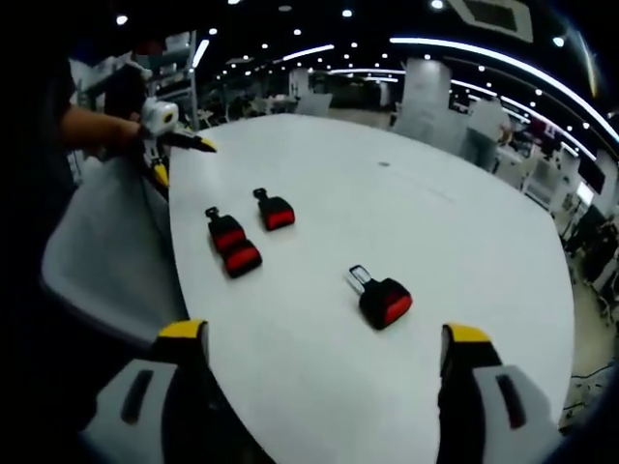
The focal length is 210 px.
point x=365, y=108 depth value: 13.7 ft
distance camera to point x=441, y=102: 8.4 ft
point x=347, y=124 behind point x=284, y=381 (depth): 3.6 ft
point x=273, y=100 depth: 14.6 ft
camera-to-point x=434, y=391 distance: 0.5 ft
